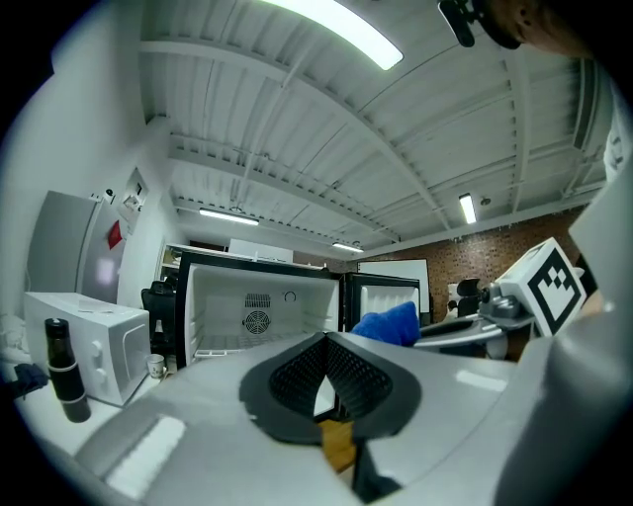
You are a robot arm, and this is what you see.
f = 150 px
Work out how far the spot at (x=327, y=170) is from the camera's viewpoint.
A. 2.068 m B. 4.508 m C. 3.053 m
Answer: A
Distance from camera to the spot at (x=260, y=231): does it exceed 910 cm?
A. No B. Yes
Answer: A
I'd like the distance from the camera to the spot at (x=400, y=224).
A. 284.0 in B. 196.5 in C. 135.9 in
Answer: C
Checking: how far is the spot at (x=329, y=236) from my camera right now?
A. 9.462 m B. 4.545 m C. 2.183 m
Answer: B
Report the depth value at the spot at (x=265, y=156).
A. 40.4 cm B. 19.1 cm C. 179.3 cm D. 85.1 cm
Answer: C
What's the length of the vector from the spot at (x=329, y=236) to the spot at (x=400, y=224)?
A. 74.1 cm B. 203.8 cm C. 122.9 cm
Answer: B
